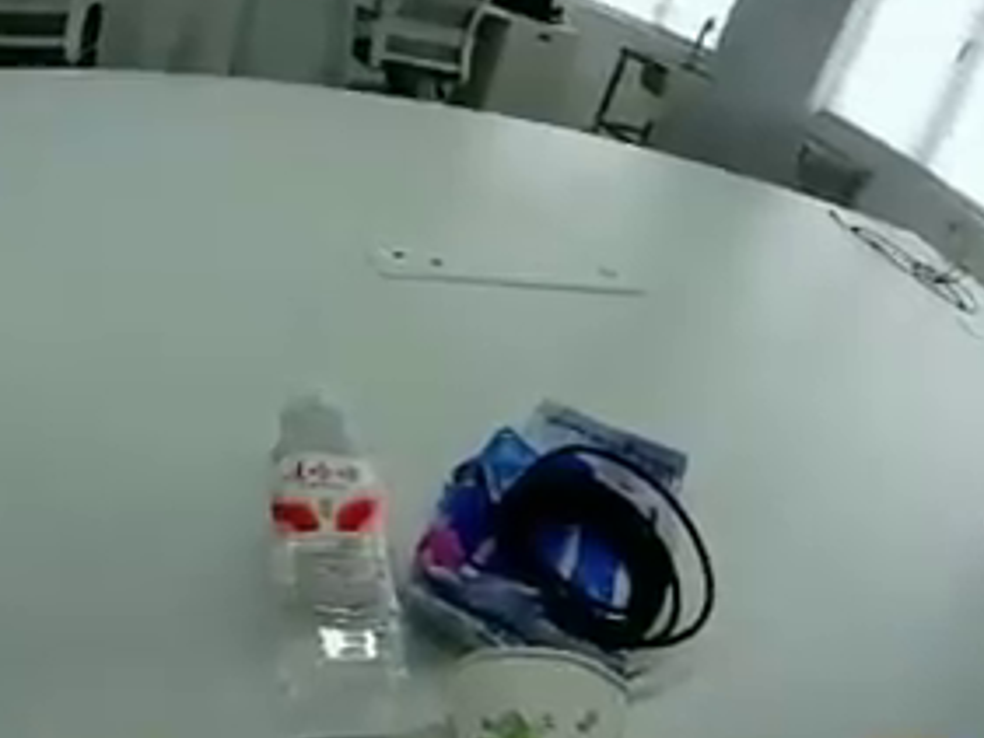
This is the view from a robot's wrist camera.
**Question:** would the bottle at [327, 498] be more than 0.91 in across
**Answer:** Yep

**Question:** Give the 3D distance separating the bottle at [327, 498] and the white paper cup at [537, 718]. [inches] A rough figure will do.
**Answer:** About 5 in

